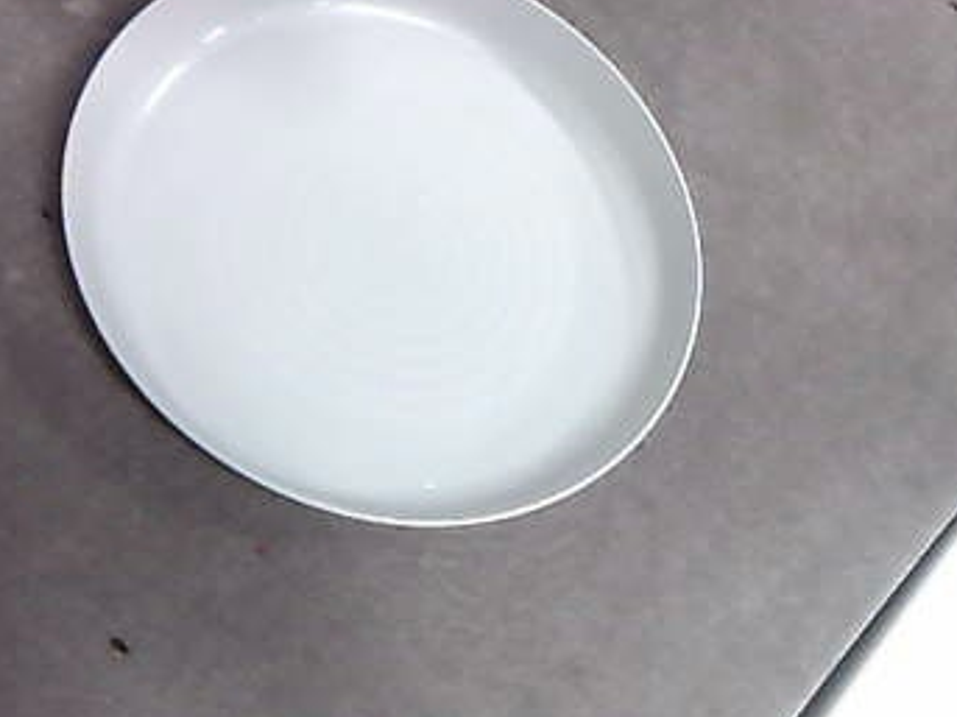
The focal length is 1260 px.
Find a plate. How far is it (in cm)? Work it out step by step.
Pixel: (383, 221)
Endpoints: (86, 85), (680, 382)
Size in pixels = √((680 − 86)² + (382 − 85)²) = 664 px
Actual size ≈ 18.9 cm
Depth = focal length × actual size / size in pixels = 1260 × 18.9 / 664 = 35.9 cm
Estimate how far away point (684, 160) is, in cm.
43.6
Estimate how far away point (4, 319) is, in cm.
33.9
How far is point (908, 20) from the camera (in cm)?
49.3
